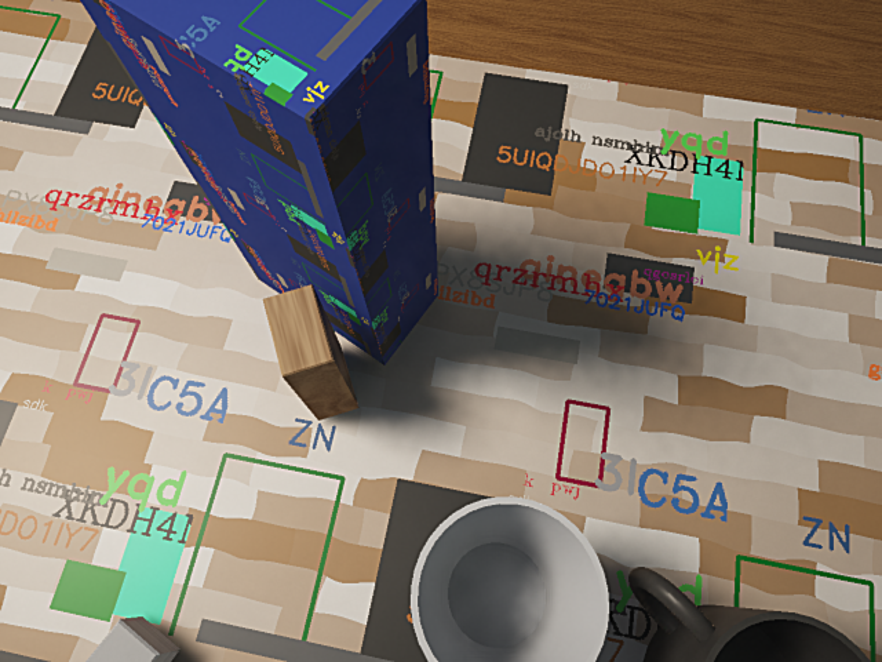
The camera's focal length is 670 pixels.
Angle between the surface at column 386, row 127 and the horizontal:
90°
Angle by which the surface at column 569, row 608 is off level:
81°
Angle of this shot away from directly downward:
20°
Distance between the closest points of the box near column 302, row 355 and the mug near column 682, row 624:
17.2 cm
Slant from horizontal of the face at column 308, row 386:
90°
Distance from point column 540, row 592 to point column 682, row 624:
7.3 cm
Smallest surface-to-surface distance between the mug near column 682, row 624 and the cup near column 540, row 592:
2.6 cm
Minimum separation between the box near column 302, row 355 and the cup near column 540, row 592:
9.0 cm
